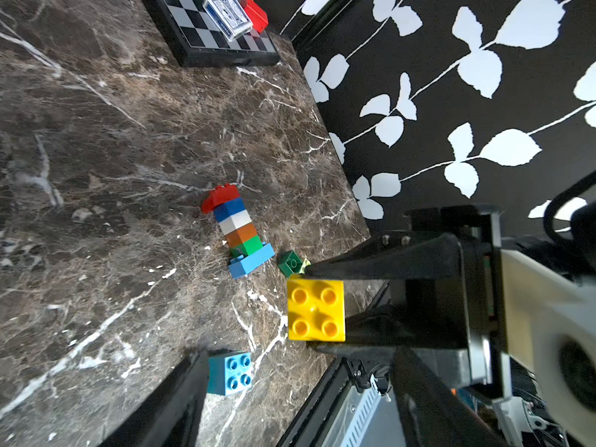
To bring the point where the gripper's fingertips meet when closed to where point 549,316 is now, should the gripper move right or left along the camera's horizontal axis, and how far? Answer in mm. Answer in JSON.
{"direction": "right", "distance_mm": 88}

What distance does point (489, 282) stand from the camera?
134 millimetres

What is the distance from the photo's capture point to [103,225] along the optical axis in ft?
0.858

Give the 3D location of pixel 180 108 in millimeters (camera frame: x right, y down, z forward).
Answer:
(-178, -163, 375)

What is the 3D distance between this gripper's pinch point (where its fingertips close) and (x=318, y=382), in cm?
38.2

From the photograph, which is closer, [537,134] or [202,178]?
[202,178]

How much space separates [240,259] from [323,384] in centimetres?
25.2

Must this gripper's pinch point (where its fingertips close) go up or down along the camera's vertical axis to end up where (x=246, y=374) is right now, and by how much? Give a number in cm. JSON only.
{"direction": "down", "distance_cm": 10.0}

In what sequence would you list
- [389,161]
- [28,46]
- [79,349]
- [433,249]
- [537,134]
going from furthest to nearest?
[389,161] > [537,134] > [28,46] > [79,349] > [433,249]

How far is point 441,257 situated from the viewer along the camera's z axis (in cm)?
13.0

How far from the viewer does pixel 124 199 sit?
0.931 ft

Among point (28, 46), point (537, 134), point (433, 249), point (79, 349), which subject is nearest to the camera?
point (433, 249)

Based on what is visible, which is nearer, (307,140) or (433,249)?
(433,249)

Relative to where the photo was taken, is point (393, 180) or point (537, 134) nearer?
point (537, 134)

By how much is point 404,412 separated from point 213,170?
0.369 m

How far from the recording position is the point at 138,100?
1.083ft

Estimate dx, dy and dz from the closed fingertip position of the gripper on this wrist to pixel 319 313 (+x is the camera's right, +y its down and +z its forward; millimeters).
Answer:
(12, -2, 43)

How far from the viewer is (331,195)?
0.635 m

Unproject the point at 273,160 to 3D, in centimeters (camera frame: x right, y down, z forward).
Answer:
(-4.9, -12.1, 50.6)

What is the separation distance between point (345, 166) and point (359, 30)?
0.356 meters

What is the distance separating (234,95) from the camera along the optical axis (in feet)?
1.555

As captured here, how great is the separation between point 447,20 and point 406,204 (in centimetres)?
42.9

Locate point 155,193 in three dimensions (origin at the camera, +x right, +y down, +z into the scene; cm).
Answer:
(-17.8, -3.5, 31.1)

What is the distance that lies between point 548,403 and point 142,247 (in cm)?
32.9

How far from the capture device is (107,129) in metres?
0.291

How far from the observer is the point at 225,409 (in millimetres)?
299

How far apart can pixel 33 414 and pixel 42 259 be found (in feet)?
0.373
